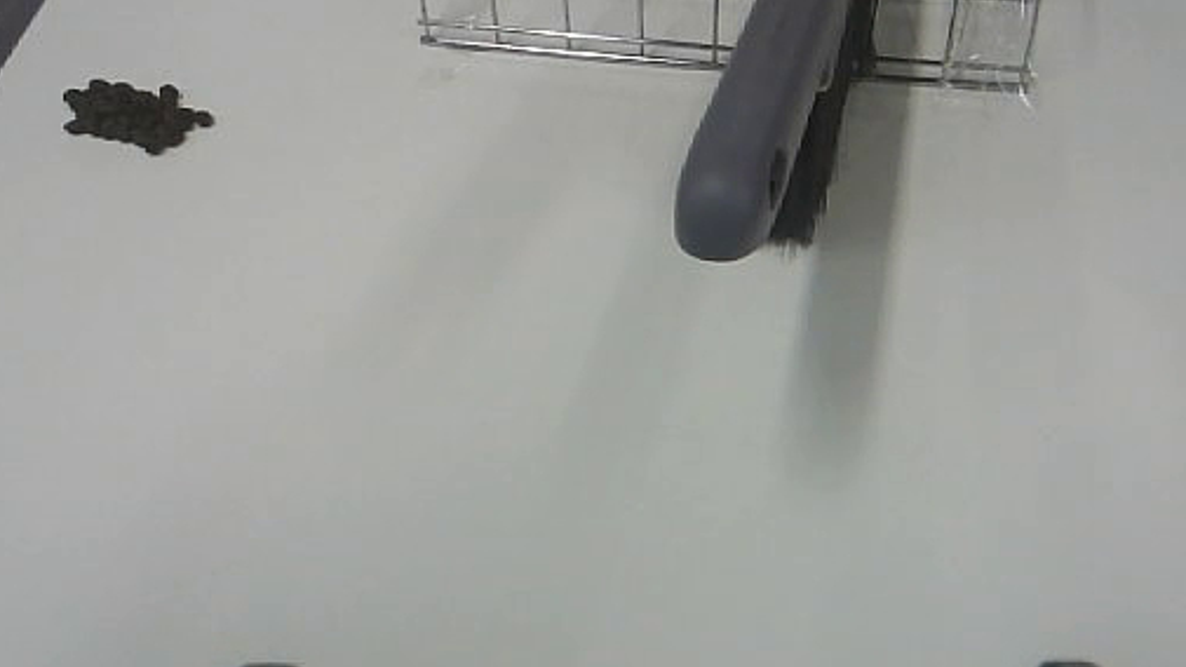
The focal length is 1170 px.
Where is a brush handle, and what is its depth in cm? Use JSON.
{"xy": [743, 153], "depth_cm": 32.4}
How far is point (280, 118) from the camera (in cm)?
54.7
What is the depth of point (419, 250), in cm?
49.0
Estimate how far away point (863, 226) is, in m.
0.49
